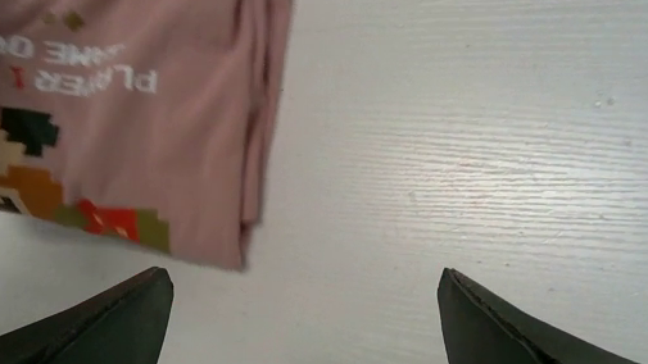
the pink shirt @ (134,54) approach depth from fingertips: 18.9 centimeters
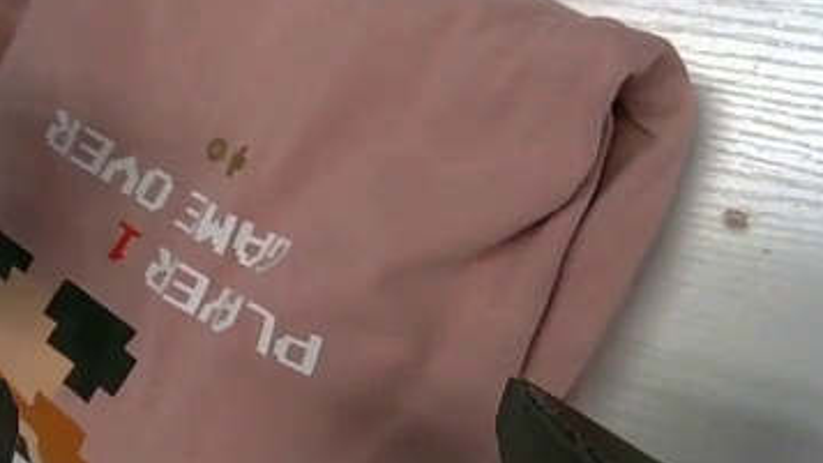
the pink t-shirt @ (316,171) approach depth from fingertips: 11.1 centimeters
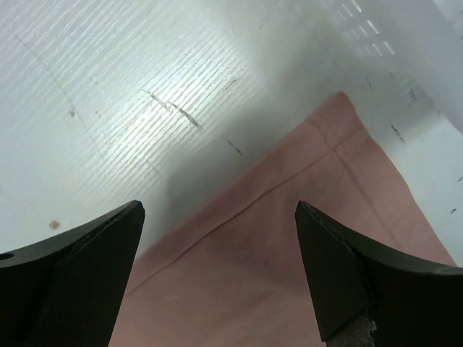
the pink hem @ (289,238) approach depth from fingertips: 0.7 centimeters
